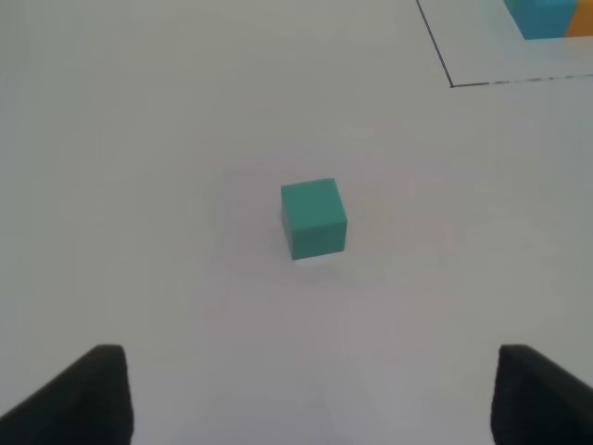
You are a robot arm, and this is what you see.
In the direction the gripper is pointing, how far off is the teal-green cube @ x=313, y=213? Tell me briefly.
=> To be level with the teal-green cube @ x=313, y=213, the gripper must still advance 25.5 cm.
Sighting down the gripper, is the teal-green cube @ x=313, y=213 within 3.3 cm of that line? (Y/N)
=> N.
